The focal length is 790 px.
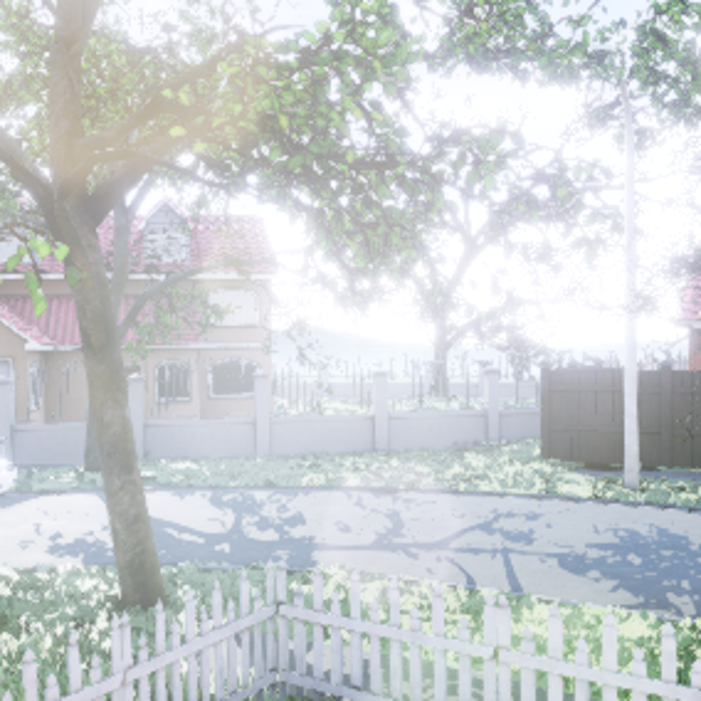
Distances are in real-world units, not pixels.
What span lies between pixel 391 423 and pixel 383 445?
0.74 m

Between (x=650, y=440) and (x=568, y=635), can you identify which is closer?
(x=568, y=635)

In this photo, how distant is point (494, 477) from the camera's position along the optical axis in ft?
61.5

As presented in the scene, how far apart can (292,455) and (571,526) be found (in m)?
11.3

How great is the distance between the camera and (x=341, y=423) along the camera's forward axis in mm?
24201

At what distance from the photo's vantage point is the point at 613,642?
5.30 metres

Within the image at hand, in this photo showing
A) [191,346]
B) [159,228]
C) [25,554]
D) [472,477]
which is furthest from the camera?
[159,228]

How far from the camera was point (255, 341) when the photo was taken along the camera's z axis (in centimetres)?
3379

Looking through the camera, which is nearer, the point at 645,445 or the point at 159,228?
the point at 645,445

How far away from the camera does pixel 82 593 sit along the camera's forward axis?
374 inches

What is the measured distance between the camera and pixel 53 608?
29.6 feet

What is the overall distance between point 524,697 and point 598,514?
10.1 metres

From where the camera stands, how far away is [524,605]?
31.2 feet

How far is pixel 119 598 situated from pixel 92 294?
384 centimetres

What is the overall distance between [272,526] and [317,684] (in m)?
7.73

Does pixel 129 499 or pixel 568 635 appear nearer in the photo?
pixel 568 635

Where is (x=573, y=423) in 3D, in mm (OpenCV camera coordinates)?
(5795, 1981, 20931)

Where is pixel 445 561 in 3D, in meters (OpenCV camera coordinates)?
(1.39, 3.19, 11.76)

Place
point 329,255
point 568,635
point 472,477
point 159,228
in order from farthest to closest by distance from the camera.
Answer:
point 159,228
point 472,477
point 568,635
point 329,255

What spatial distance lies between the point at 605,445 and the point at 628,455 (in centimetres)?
371

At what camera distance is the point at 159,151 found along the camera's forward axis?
935 centimetres

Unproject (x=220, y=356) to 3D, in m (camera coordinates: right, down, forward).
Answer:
(-5.60, 0.37, 33.44)

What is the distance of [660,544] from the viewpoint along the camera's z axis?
1271cm
